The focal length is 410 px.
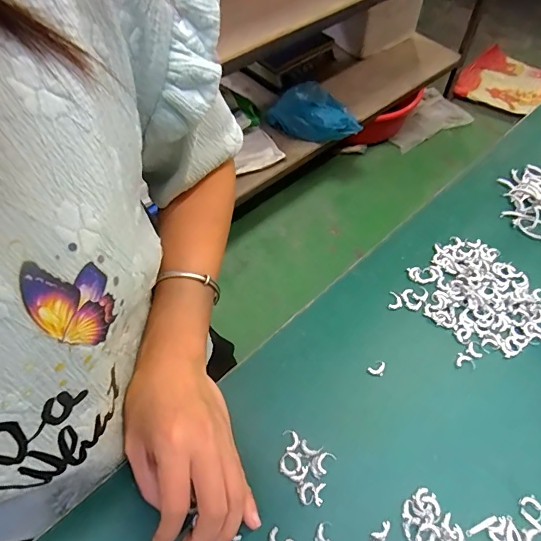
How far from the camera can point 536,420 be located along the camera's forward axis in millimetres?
310

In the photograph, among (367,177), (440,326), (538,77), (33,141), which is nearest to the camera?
(33,141)

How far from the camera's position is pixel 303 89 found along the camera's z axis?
1.209 metres

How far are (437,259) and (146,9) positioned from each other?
0.308 m

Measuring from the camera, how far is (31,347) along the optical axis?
179mm

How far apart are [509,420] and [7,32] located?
382mm

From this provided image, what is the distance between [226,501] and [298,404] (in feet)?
0.305

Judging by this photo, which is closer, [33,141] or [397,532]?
[33,141]

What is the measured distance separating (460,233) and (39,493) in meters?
0.416

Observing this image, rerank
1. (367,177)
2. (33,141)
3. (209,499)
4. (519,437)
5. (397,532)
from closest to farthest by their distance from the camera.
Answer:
1. (33,141)
2. (209,499)
3. (397,532)
4. (519,437)
5. (367,177)

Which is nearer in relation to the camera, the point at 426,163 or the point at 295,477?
the point at 295,477

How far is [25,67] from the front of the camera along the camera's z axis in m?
0.167

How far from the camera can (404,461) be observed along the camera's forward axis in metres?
0.293

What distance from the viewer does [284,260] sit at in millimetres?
1230

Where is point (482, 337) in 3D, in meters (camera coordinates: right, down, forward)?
(0.180, 0.056, 0.344)

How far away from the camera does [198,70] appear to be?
24.0 centimetres

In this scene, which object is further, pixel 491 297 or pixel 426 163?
pixel 426 163

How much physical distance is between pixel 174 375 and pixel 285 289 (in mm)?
893

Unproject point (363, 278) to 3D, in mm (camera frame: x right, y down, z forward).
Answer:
(86, 7, 380)

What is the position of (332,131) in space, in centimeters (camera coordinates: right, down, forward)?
(17.7, -40.0, 116.8)

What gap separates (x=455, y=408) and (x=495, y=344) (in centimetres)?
6.9

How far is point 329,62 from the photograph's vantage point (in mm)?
1460

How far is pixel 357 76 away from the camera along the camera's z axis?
1393 mm
